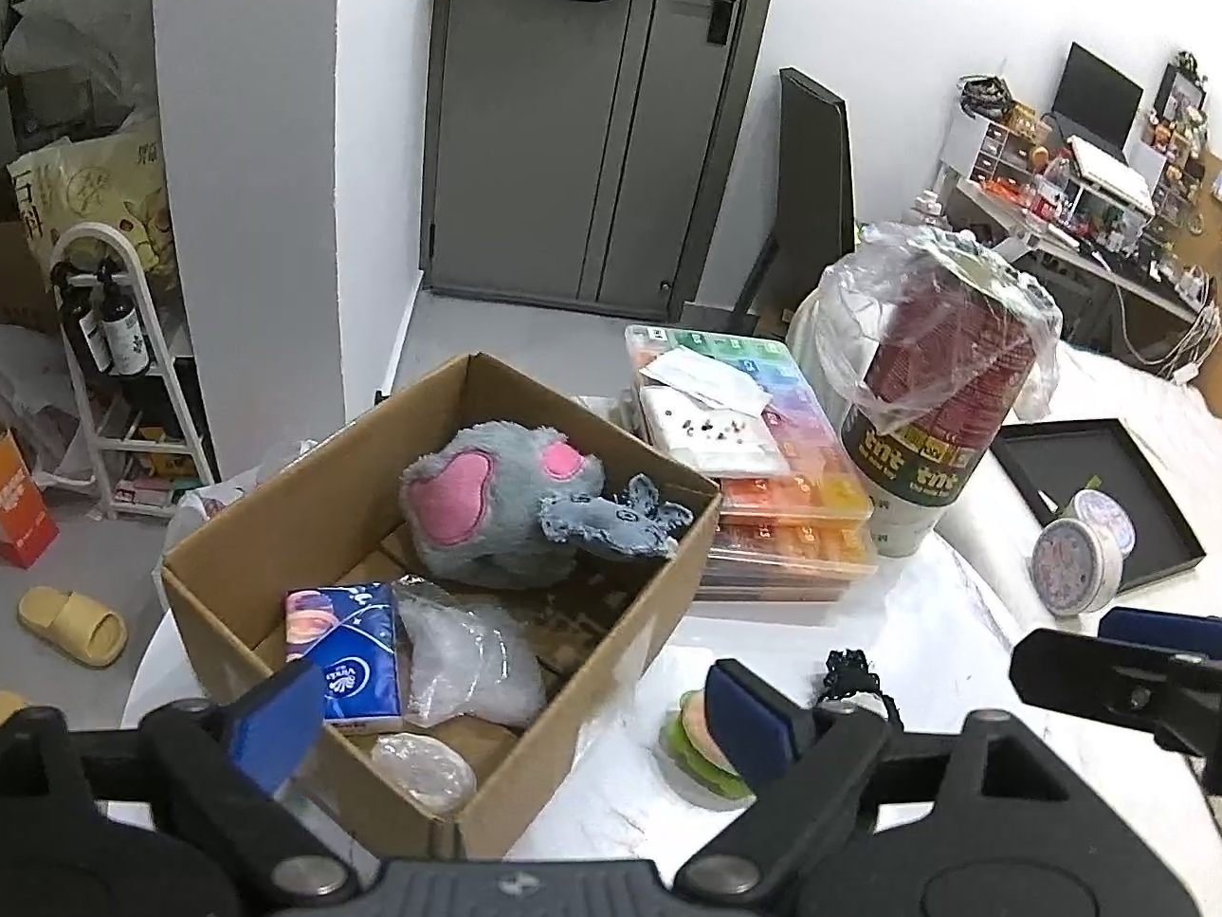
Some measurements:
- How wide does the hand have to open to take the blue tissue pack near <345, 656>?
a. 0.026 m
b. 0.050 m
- b
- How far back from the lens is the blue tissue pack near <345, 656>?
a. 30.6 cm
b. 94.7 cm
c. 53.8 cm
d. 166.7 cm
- a
